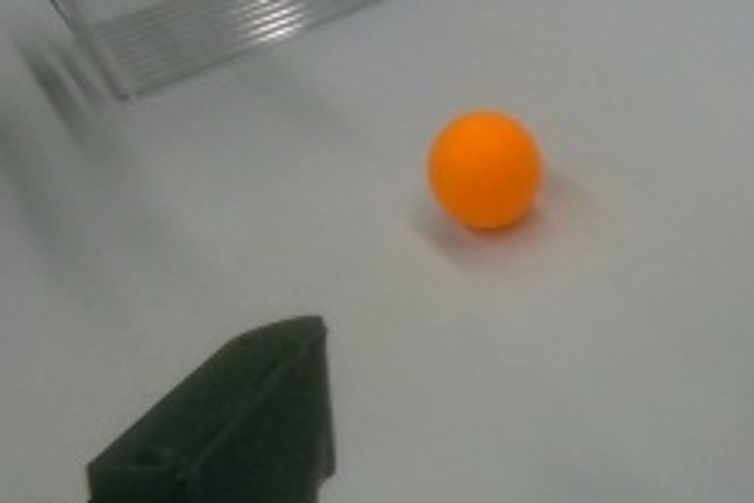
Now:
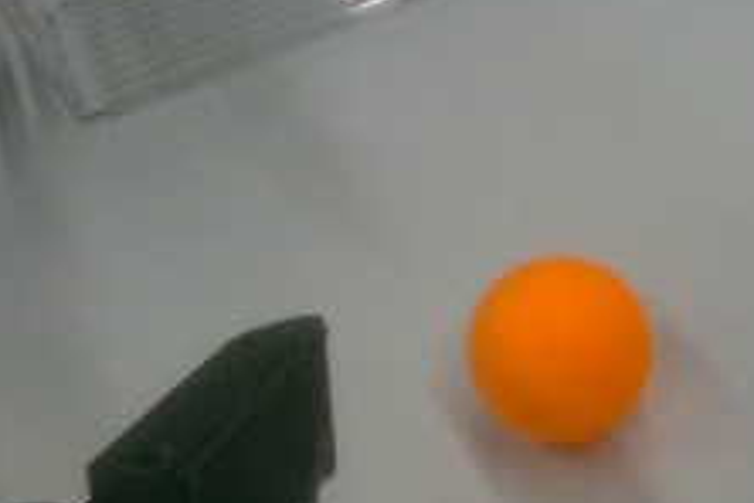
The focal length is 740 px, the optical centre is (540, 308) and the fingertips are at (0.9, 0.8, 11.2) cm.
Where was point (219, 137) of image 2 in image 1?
[231, 101]
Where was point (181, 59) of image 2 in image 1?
[193, 56]
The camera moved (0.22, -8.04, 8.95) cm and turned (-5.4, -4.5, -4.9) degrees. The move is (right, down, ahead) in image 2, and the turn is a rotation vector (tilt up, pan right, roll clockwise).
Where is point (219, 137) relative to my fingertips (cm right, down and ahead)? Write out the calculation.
In image 1: (231, 101)
Lens distortion: small
Without the rotation = (231, 101) rotated by (5.4, 4.5, 4.9) degrees = (310, 7)
Shift in y = 7 - 137 = -130 px
Pixels from centre = 7 - 308 = -301 px
Depth = (focal length * move down - pixels from centre * move ahead) / shift = (740 * (-8.04) - (-301) * 8.95) / (-130) = (-5949.6 - (-2693.95)) / (-130) = -3255.65 / (-130) = 25.0 cm
Right of the camera = (x - centre x) * depth / focal length = (219 - 540) * 25.0 / 740 = -10.8 cm
Down from the camera = (y - centre y) * depth / focal length = (137 - 308) * 25.0 / 740 = -5.8 cm
Offset = (right, down, depth) - fingertips = (-10.8, -5.8, 25.0) - (0.9, 0.8, 11.2) = (-11.7, -6.6, 13.8) cm
Is that point where the fingertips would close? no
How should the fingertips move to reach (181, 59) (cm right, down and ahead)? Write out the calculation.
In image 1: (193, 56)
Lens distortion: small
Without the rotation = (193, 56) rotated by (5.4, 4.5, 4.9) degrees = (275, -42)
Shift in y = -42 - 59 = -101 px
Pixels from centre = -42 - 308 = -350 px
Depth = (focal length * move down - pixels from centre * move ahead) / shift = (740 * (-8.04) - (-350) * 8.95) / (-101) = (-5949.6 - (-3132.5)) / (-101) = -2817.1 / (-101) = 27.9 cm
Right of the camera = (x - centre x) * depth / focal length = (181 - 540) * 27.9 / 740 = -13.5 cm
Down from the camera = (y - centre y) * depth / focal length = (59 - 308) * 27.9 / 740 = -9.4 cm
Offset = (right, down, depth) - fingertips = (-13.5, -9.4, 27.9) - (0.9, 0.8, 11.2) = (-14.4, -10.2, 16.7) cm
Is that point where the fingertips would close? no
